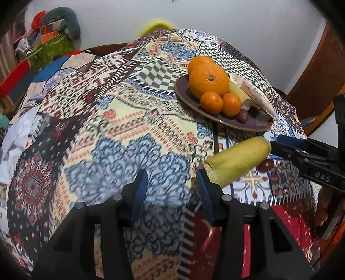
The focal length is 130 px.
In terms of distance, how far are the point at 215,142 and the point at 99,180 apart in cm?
14.6

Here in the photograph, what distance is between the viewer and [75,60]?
1.764 feet

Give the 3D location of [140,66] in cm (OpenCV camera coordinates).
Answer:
(-6.9, -15.5, 24.7)

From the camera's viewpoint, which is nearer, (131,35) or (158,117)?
(158,117)

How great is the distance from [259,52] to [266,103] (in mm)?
1680

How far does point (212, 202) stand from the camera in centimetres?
7.4

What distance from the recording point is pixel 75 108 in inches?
6.48

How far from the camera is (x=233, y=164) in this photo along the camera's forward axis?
0.403ft

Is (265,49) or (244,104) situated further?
(265,49)

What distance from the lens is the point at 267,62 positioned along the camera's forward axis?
4.013 ft

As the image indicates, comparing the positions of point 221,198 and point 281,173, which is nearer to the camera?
point 221,198

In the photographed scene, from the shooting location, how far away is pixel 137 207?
77 millimetres

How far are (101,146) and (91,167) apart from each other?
27mm

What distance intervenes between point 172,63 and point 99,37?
1.360 meters

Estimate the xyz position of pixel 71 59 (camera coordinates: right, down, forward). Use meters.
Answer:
(-0.636, -0.501, 0.534)

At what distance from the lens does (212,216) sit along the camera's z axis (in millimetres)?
64

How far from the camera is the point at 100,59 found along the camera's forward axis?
0.739 ft
